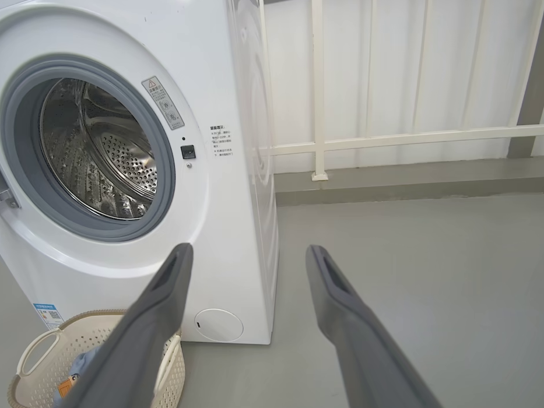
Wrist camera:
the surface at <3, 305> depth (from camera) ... 32.4 inches
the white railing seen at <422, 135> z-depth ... 46.4 inches
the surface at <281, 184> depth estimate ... 49.4 inches
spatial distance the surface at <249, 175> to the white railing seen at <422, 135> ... 38.5 inches
